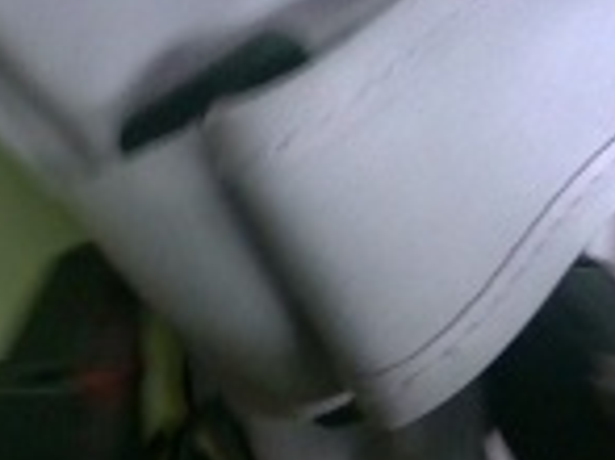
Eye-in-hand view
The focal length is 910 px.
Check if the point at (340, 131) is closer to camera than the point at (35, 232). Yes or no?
Yes.
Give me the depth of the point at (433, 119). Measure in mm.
72
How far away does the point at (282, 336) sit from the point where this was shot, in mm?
75
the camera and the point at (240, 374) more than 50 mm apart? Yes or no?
Yes.
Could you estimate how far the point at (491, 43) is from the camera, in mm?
74
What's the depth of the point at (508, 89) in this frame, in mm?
75
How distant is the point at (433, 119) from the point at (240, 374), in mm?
26
